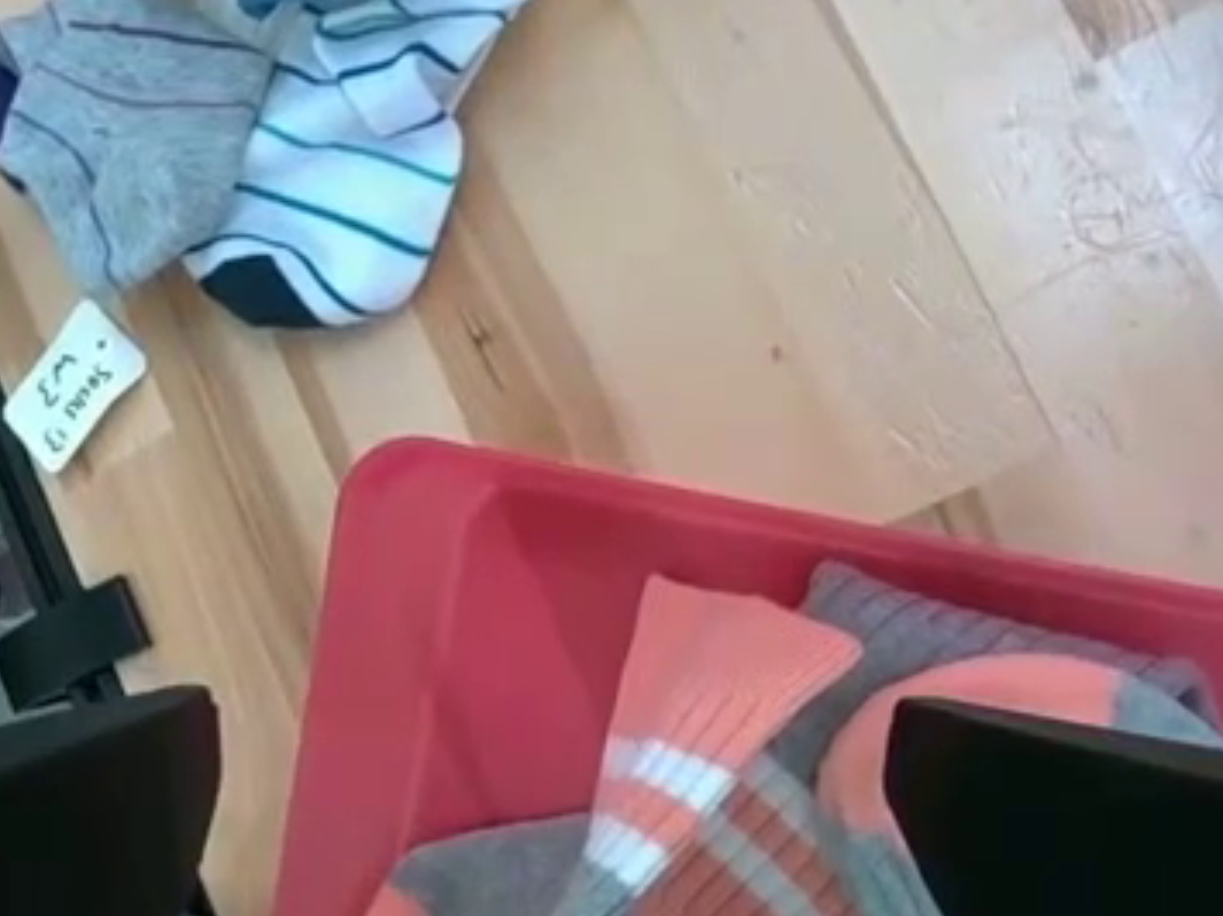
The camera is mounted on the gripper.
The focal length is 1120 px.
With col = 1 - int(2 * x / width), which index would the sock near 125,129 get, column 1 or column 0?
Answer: column 1
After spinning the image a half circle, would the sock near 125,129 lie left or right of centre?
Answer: right
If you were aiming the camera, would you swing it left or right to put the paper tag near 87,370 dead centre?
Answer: left
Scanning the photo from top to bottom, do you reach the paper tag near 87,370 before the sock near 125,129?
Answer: no
